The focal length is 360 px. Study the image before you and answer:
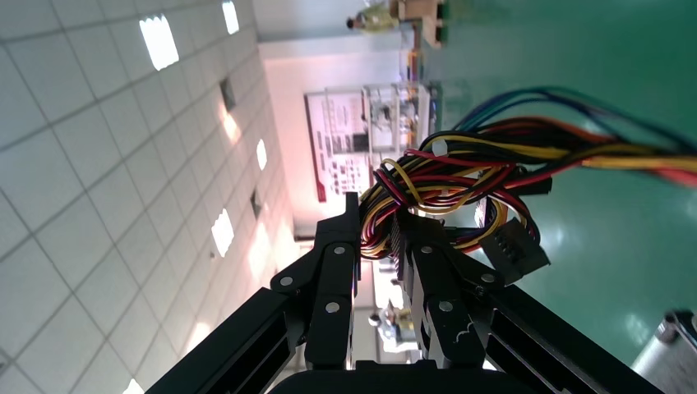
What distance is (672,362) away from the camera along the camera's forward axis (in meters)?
0.687

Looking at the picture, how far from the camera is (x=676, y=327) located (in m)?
0.659
